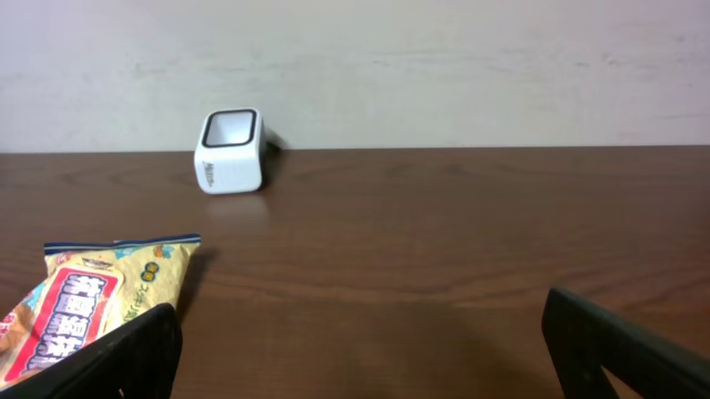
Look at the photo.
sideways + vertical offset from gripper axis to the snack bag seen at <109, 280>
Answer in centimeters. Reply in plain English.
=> To center the snack bag seen at <109, 280> on the tool axis, the gripper moves 20.4 centimeters left and 11.6 centimeters down.
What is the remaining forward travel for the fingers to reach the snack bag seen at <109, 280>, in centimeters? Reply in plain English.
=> The axial distance from the jaws to the snack bag seen at <109, 280> is 17.0 centimeters.
